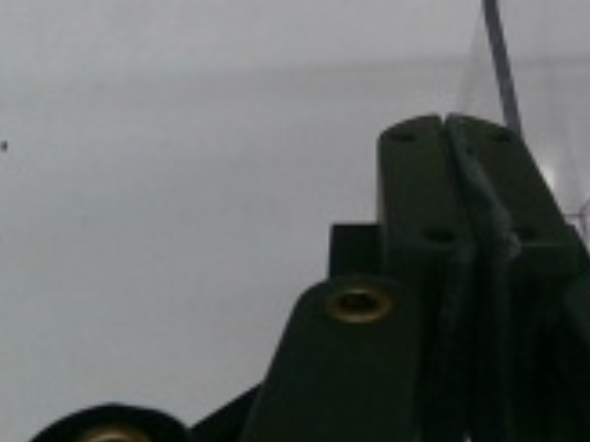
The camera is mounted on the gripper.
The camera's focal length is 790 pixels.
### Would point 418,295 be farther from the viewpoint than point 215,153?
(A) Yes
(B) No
(B) No

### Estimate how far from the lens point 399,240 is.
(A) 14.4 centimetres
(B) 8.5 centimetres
(B) 8.5 centimetres

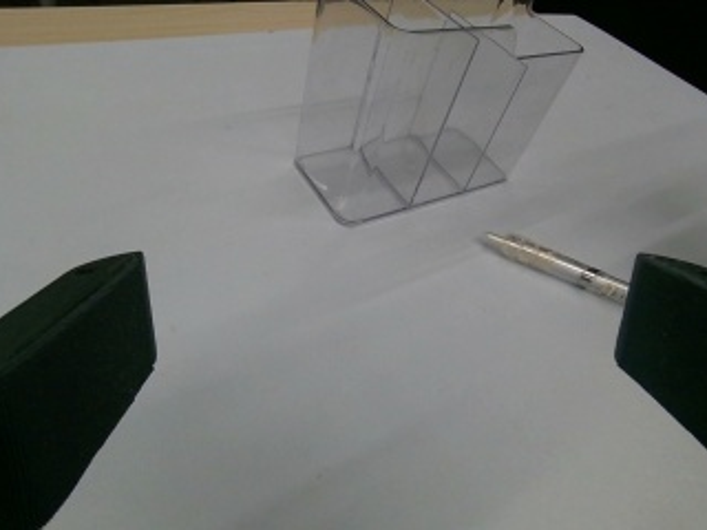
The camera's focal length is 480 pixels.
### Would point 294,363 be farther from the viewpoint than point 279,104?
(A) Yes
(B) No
(B) No

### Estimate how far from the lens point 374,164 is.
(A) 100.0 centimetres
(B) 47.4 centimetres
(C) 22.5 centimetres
(C) 22.5 centimetres

